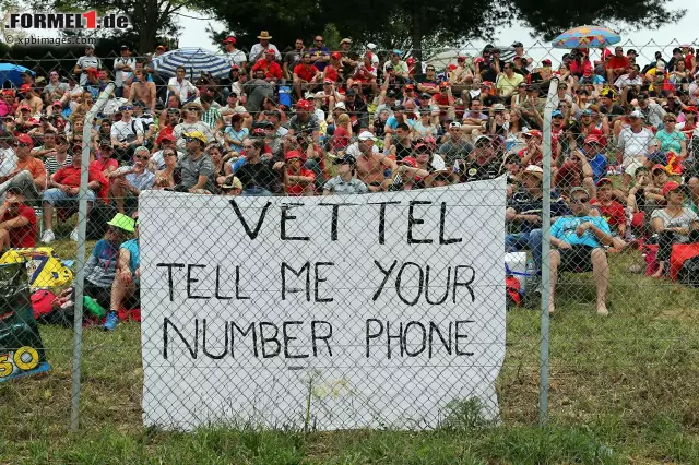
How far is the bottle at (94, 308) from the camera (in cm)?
938.3
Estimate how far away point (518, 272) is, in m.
9.398
